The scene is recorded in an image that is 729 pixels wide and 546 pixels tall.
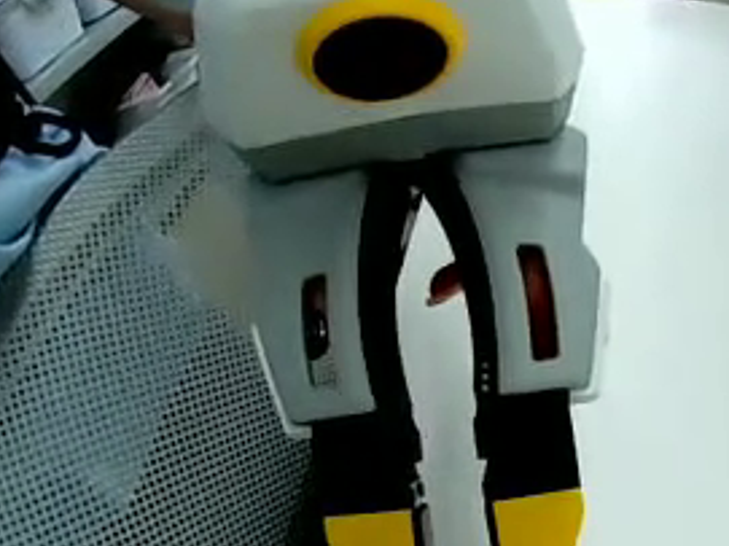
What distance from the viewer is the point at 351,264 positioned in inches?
5.14

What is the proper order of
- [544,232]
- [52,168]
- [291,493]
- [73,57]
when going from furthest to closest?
[73,57] → [291,493] → [52,168] → [544,232]

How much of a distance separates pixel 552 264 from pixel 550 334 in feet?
0.052

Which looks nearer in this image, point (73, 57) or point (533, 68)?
point (533, 68)

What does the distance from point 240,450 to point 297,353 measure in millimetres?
149

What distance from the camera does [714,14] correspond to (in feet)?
1.809

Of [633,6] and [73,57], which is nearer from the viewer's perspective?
[633,6]

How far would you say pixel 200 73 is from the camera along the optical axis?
0.329ft

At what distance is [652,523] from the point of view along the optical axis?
20.0 centimetres

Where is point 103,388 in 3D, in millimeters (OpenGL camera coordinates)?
(-111, -43, -218)

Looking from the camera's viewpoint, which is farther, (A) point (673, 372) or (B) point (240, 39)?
(A) point (673, 372)

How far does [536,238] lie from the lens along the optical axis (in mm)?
122

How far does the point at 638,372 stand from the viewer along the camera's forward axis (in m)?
0.252

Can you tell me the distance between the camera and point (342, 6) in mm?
81

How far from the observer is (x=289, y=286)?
0.133 m

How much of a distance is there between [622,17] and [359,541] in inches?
25.12

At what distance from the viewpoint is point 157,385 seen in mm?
236

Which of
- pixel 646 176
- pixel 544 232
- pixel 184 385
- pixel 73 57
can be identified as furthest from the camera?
pixel 73 57

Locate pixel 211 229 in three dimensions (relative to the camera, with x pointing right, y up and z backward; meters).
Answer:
(-0.076, 0.023, -0.275)

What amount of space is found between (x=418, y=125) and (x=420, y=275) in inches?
8.63

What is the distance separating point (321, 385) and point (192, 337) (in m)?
0.149

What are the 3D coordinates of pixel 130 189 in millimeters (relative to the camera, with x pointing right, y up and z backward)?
(-107, 41, -242)

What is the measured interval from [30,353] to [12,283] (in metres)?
0.029
